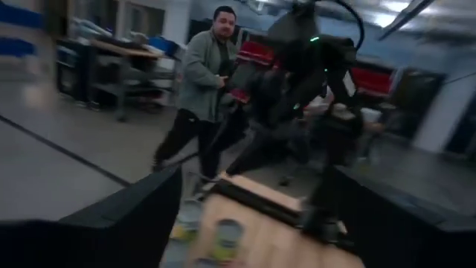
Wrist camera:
To line the gripper up with the blue-and-yellow labelled can @ (230, 230), it should move 3 centimetres to the left and 31 centimetres down.
The gripper's remaining advance to be level with the blue-and-yellow labelled can @ (230, 230) is 32 centimetres.
